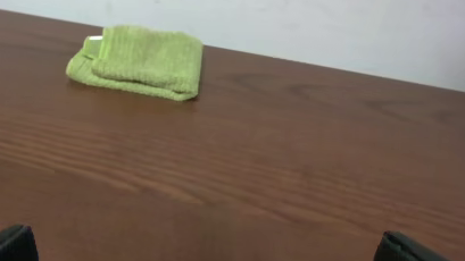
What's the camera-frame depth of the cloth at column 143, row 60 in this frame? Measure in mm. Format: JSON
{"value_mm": 482}
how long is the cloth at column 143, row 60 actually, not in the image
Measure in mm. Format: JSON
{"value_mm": 159}
